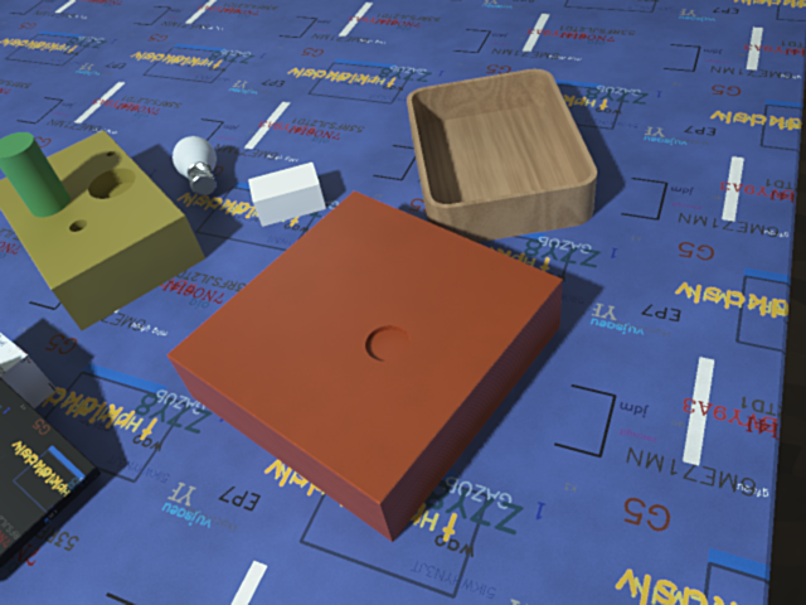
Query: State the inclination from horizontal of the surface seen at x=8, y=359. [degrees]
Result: 1 deg
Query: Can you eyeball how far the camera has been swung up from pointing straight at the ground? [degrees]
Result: 42 deg
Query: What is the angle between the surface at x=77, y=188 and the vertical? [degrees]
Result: 90 deg
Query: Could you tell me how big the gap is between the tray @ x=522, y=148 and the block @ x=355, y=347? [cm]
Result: 1.9 centimetres
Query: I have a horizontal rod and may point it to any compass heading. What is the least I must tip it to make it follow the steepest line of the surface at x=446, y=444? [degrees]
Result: 90 deg
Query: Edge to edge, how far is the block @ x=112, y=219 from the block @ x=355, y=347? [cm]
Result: 7.6 centimetres
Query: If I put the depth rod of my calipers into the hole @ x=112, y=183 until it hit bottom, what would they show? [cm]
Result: 1.2 centimetres
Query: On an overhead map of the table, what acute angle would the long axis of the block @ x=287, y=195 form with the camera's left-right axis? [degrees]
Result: 15 deg
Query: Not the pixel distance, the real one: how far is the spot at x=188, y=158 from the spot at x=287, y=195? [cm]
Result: 8.5 centimetres
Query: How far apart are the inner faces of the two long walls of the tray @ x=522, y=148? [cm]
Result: 9.4 centimetres
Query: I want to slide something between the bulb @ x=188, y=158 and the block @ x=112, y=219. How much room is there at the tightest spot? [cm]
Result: 2.1 centimetres
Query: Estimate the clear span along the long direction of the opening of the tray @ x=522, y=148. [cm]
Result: 12.3 centimetres
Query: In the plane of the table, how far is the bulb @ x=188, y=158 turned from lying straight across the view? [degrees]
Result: 69 deg
